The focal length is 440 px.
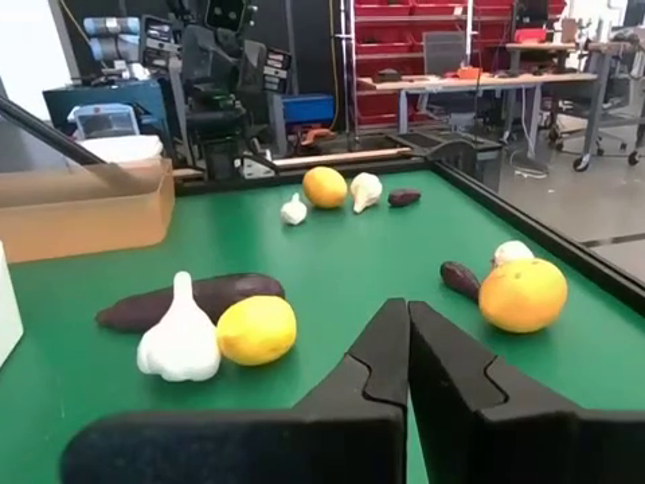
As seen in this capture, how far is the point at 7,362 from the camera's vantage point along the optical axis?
0.37 m

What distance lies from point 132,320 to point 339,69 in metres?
4.05

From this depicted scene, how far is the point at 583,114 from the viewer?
11.278ft

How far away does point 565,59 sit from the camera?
342.9 centimetres

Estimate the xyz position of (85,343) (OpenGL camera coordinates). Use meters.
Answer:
(-0.196, -0.085, -0.384)

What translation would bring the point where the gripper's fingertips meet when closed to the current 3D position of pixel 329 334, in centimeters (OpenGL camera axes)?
(-1.5, -5.8, -25.9)

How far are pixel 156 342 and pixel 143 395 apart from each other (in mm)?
42

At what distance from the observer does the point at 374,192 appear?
61.9 centimetres

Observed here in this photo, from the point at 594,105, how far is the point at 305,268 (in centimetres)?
363.1

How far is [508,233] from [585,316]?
0.580ft

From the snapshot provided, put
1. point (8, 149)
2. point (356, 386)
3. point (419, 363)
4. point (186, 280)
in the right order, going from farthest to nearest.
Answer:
1. point (8, 149)
2. point (186, 280)
3. point (419, 363)
4. point (356, 386)

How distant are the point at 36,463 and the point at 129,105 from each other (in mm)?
2617

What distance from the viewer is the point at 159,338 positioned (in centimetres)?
31.3

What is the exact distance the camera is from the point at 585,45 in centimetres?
304.1

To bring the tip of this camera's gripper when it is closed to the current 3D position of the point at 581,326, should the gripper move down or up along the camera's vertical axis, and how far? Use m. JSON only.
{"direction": "down", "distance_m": 0.051}

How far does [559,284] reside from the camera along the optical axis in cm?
32.2

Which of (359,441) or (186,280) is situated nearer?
(359,441)

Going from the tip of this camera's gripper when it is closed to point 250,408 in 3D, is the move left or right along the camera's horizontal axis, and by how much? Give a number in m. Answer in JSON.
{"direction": "left", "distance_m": 0.069}

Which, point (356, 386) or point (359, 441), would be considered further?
point (356, 386)

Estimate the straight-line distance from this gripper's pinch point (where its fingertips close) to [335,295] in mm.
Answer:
316

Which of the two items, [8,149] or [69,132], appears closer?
[69,132]

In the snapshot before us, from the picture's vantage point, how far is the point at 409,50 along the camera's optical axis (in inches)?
159.78

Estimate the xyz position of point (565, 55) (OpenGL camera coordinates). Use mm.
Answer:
(2019, 1553, -3431)

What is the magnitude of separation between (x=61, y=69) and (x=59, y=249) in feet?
14.25

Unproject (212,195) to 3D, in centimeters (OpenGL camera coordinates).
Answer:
(-17.3, 7.4, -72.4)

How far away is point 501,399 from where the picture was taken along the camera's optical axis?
59 millimetres

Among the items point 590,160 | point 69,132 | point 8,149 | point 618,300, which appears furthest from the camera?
point 590,160
